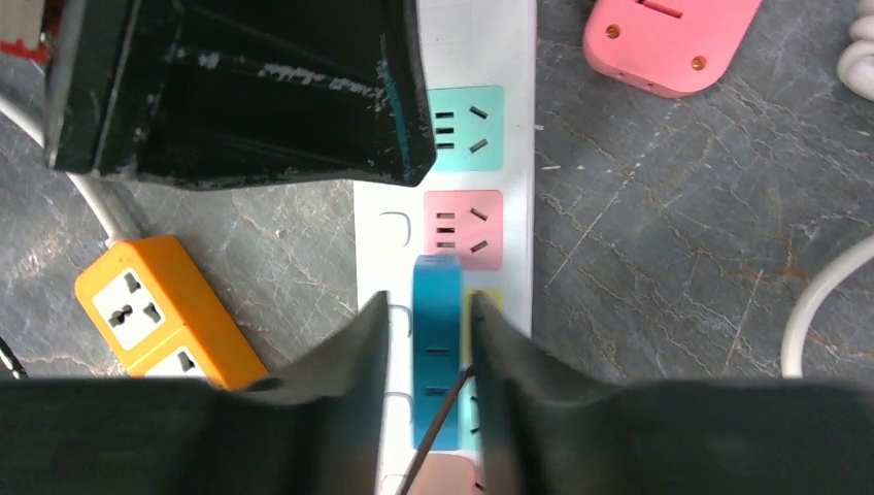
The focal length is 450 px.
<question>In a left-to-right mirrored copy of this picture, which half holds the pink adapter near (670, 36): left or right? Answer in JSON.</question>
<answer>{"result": "left"}</answer>
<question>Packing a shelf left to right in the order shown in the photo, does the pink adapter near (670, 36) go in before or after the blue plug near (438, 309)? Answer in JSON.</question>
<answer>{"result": "after"}</answer>
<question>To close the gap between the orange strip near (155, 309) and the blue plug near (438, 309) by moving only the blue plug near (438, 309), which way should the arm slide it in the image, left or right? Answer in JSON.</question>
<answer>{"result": "left"}</answer>
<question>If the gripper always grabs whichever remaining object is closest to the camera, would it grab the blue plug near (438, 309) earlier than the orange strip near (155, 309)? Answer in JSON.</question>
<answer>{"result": "yes"}</answer>
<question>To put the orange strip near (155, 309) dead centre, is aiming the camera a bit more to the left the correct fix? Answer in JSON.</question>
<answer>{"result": "yes"}</answer>
